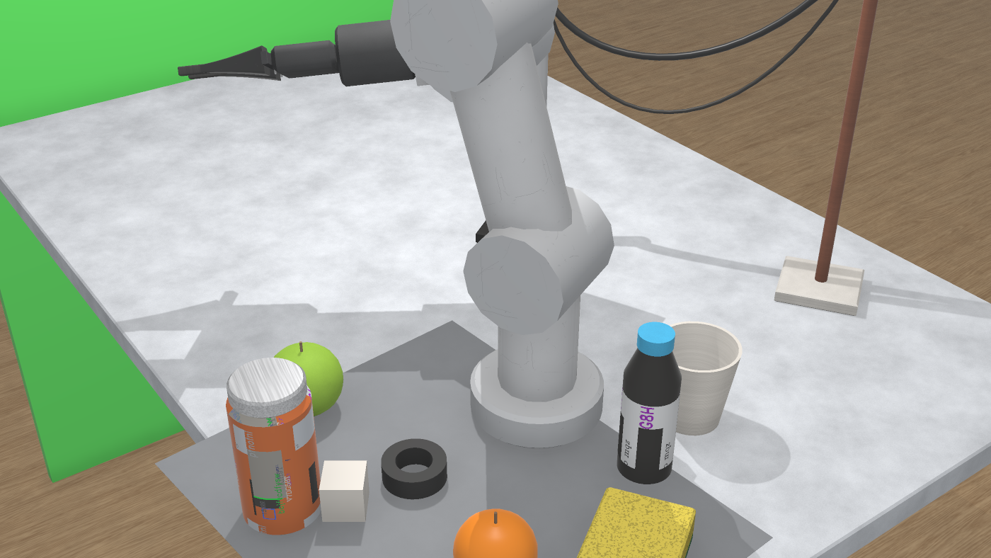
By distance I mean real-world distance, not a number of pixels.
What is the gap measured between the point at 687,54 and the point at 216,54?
0.843 metres

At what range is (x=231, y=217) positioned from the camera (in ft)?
4.548

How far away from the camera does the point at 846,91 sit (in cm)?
323.9

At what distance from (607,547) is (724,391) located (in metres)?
0.206

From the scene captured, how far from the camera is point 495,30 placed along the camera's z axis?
850mm

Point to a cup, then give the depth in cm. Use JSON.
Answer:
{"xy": [703, 385], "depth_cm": 100.9}

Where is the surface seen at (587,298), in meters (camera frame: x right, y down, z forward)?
(0.098, 0.021, 1.239)

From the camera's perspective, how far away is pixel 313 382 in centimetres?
103.4

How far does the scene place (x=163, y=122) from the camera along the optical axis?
160.7cm

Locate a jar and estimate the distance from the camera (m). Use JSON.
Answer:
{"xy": [274, 445], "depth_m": 0.889}

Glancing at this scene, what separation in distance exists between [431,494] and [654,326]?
0.771 ft

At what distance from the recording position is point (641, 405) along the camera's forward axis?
95.4cm

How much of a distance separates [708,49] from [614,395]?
1.166 feet

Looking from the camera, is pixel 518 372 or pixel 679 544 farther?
pixel 518 372

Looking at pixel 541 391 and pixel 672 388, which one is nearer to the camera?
pixel 672 388

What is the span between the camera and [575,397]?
3.415 ft

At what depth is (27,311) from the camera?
1.742 m

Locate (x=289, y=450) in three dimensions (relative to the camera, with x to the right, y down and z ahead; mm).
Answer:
(-158, 132, 897)

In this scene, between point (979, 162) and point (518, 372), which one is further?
point (979, 162)
